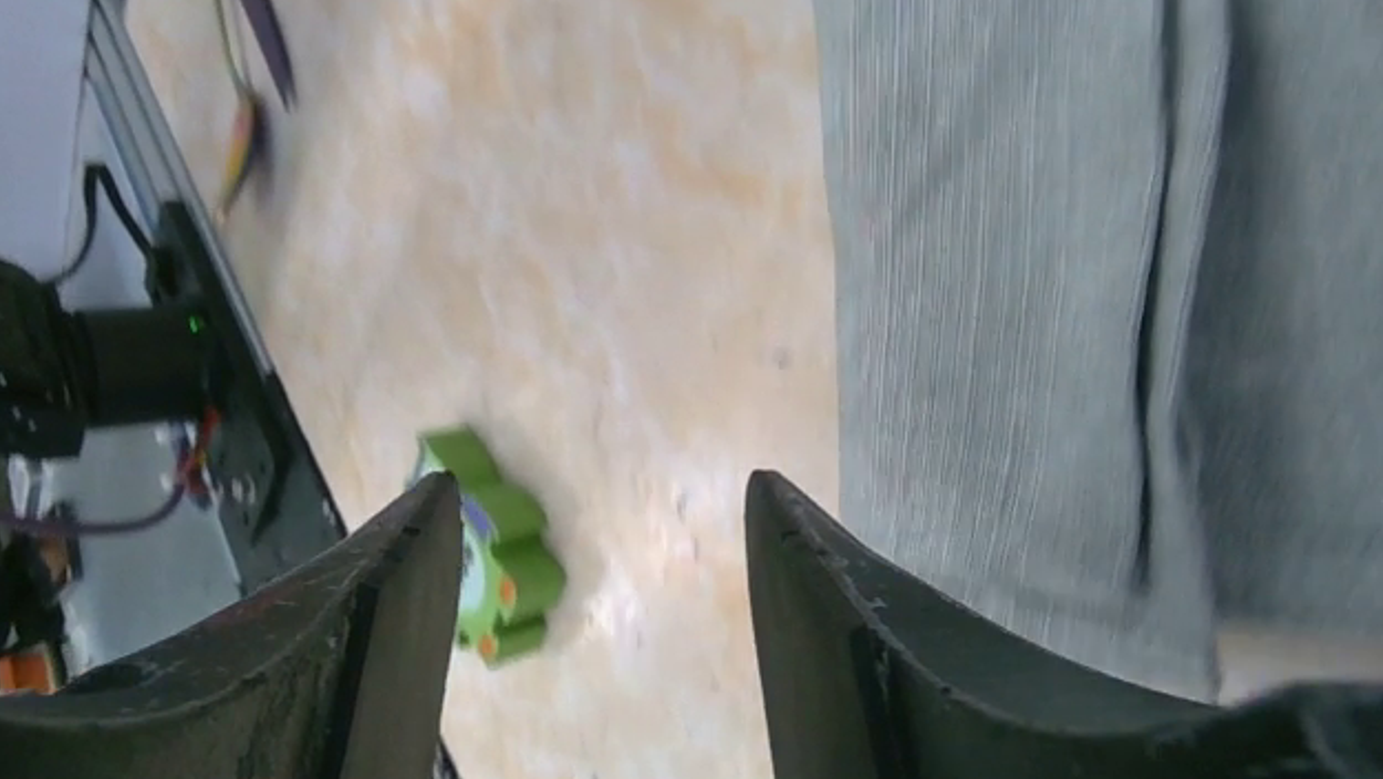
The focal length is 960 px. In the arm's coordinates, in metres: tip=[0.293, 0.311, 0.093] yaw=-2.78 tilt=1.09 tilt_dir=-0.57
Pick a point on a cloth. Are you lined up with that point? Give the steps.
Cloth: at (1191, 40)
Where the gripper would land if it went straight down: (886, 439)
Error right in the image ≈ 0.057 m
Error up in the image ≈ 0.071 m
Image right, in the arm's axes = (cos(yaw), sin(yaw)) = (cos(-2.78), sin(-2.78)) = (-0.935, -0.354)
Image up, in the arm's axes = (-sin(yaw), cos(yaw)) = (0.354, -0.935)
Move = error right × image right + error up × image up = 0.057 × (-0.935, -0.354) + 0.071 × (0.354, -0.935) = (-0.028, -0.087) m
New position = tip + move = (0.293, 0.311) + (-0.028, -0.087) = (0.265, 0.224) m
Distance to move = √((-0.028)² + (-0.087)²) = 0.091 m
Lined up (within 0.02 m)? 0.091 ≥ 0.02, so no
